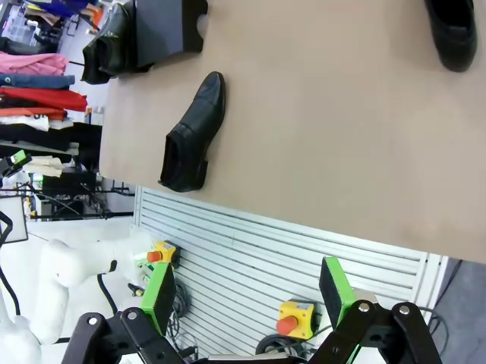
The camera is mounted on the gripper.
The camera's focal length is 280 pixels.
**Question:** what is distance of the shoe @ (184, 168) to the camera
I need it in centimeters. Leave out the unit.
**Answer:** 55.1

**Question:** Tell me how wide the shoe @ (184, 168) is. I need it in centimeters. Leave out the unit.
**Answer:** 8.6

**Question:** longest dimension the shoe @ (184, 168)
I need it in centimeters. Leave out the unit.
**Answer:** 27.2

